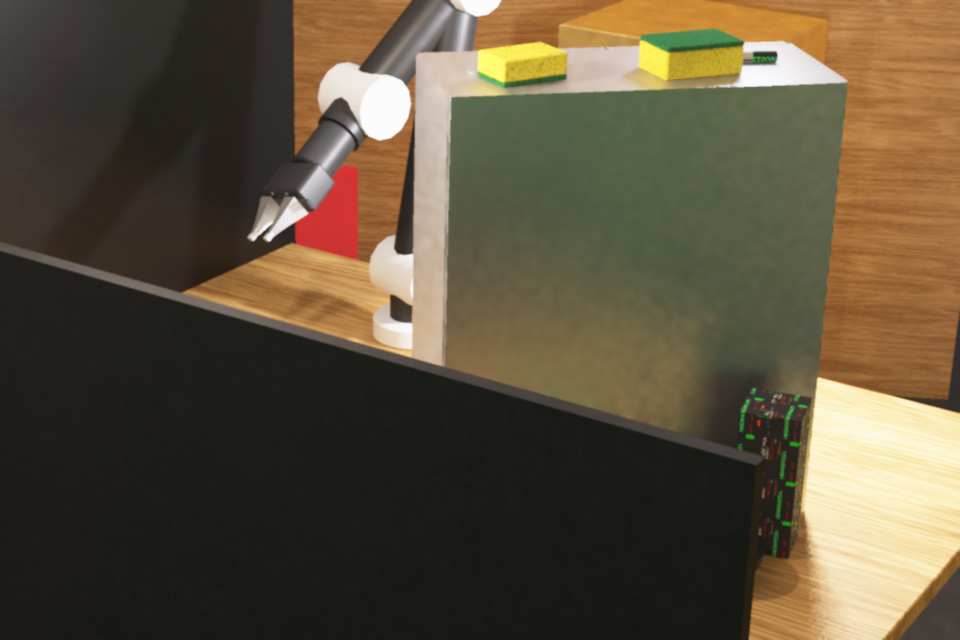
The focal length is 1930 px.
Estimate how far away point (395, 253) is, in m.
2.953
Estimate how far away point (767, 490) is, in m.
2.366
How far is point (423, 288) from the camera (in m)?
2.397
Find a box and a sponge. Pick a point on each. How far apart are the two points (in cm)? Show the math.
Box: at (786, 455), depth ~ 234.1 cm
Sponge: at (691, 54), depth ~ 227.4 cm
Offset across the image ~ 49.2 cm
Depth offset = 234.1 - 227.4 = 6.7 cm
Straight-line distance = sqrt(offset across the image**2 + depth offset**2) = sqrt(49.2**2 + 6.7**2) = 49.7 cm
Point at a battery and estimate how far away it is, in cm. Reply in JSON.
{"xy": [760, 56], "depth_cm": 235.9}
